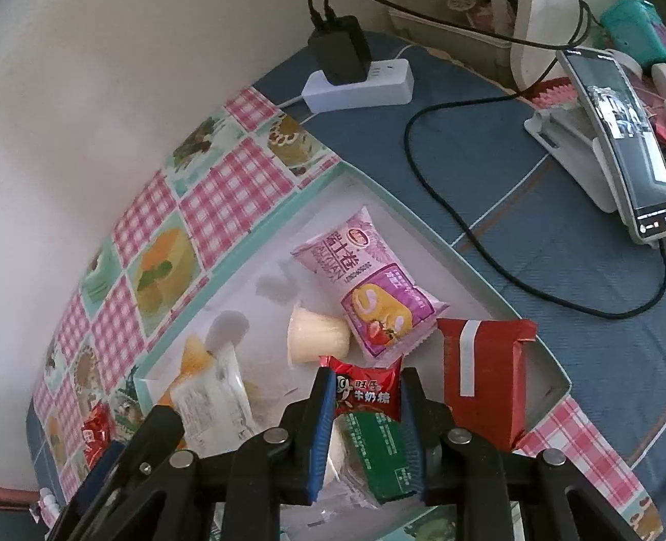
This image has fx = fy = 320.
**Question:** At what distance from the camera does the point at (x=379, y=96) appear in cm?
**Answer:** 28.4 centimeters

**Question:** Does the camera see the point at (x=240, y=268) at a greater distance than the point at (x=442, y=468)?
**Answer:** yes

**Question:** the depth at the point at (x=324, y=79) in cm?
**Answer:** 30.4 centimeters

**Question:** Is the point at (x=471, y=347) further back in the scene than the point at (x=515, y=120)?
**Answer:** no

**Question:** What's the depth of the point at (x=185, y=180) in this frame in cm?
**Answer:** 36.7 centimeters

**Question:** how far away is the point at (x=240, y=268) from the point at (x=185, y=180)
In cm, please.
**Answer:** 19.1 centimeters

